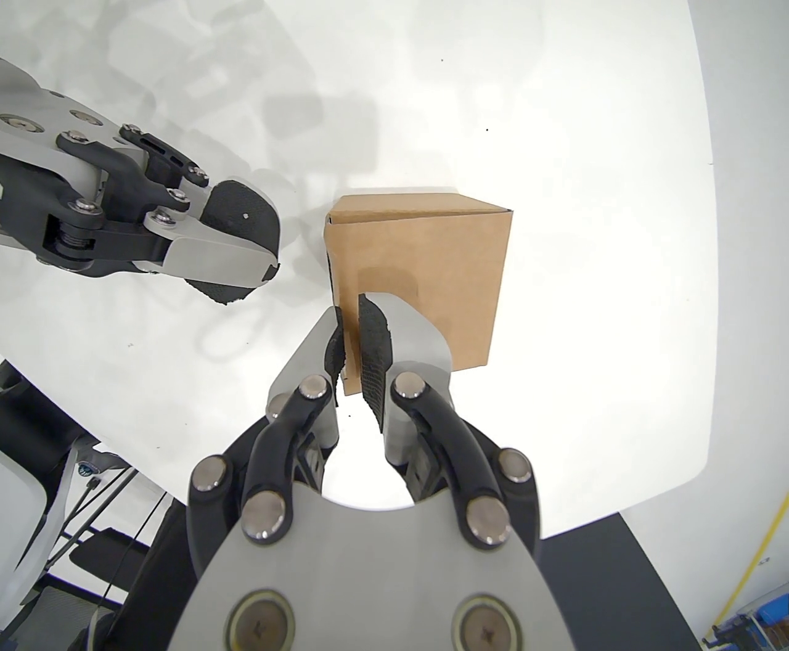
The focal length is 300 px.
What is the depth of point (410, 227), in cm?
12.4
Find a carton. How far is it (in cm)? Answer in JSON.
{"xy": [431, 271], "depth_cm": 12.7}
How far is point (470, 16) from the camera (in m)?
0.156
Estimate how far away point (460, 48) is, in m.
0.163
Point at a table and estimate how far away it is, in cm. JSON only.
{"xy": [587, 184], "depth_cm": 19.8}
